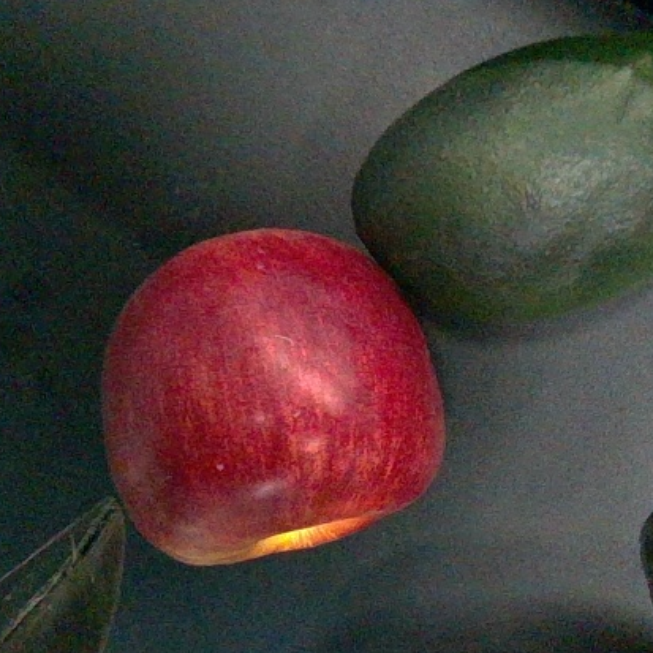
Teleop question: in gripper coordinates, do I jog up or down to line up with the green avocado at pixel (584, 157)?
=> up
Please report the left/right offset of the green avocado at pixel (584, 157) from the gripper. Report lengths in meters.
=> 0.039 right
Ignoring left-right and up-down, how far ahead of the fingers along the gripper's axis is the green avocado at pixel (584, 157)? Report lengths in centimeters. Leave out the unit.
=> 4.5
